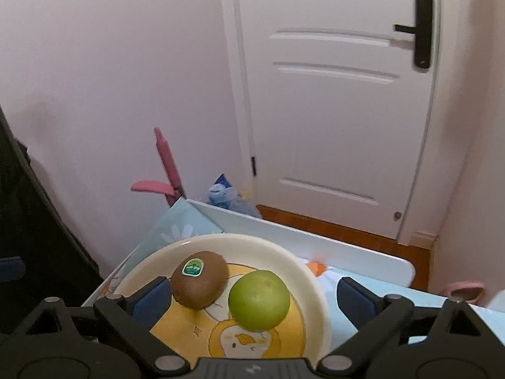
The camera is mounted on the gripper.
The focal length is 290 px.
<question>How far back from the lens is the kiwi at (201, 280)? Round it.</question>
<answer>It's about 0.25 meters away.</answer>
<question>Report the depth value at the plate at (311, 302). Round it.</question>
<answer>Looks like 0.24 meters.</answer>
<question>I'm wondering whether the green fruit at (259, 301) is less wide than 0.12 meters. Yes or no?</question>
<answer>Yes.</answer>
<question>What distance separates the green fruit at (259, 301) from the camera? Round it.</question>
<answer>Depth: 0.22 meters.</answer>
